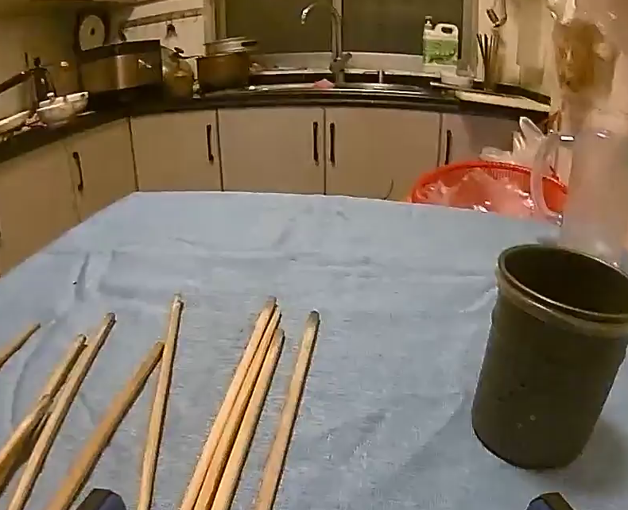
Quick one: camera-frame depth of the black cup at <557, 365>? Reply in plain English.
20 cm from the camera.
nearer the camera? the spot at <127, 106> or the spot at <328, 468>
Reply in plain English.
It's the spot at <328, 468>.
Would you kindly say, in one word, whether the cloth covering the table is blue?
Yes
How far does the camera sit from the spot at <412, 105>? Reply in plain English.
Estimated at 147 cm.
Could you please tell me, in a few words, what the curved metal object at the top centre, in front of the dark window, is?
A kitchen faucet.
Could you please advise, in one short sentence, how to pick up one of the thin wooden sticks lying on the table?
Grip a single stick gently across its middle, taking care not to disturb the ones beside it.
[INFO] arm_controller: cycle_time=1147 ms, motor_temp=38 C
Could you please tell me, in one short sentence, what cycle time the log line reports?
The reported cycle time is 1147 ms.
